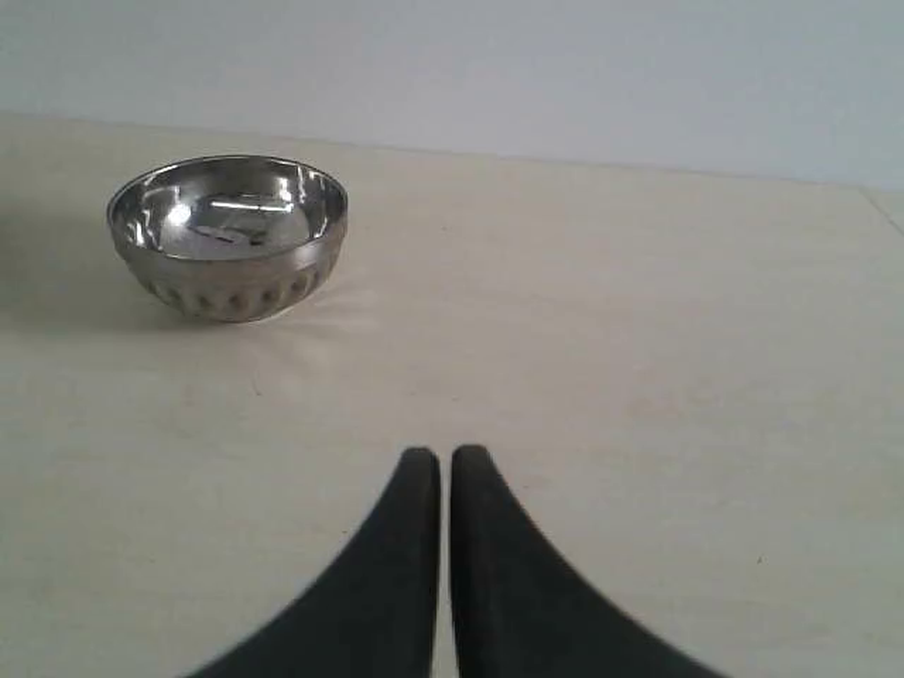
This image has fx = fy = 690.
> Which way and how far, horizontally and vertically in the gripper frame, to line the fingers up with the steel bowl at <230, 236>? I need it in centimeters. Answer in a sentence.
The sideways and vertical offset from the gripper's axis to the steel bowl at <230, 236> is 14.2cm to the left and 4.4cm down.
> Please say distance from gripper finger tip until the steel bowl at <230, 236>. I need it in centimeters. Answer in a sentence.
The distance separating the steel bowl at <230, 236> from the fingertips is 38.4cm.
